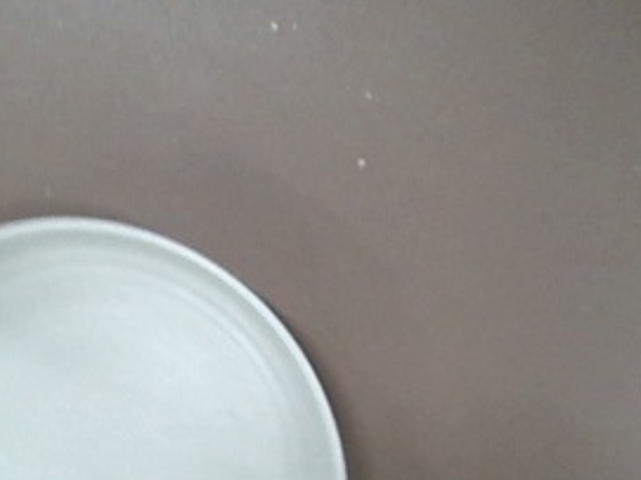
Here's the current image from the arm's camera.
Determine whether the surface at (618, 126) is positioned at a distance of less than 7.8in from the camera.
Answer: no
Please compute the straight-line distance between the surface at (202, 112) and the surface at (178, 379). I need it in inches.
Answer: Just about 3.9in.
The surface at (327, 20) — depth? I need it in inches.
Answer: That's 13.4in.
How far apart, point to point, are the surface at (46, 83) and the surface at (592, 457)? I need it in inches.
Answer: roughly 9.6in
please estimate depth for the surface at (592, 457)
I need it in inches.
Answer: About 13.3in.
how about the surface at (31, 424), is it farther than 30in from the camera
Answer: no
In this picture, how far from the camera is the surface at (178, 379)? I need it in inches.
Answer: About 13.1in from the camera.
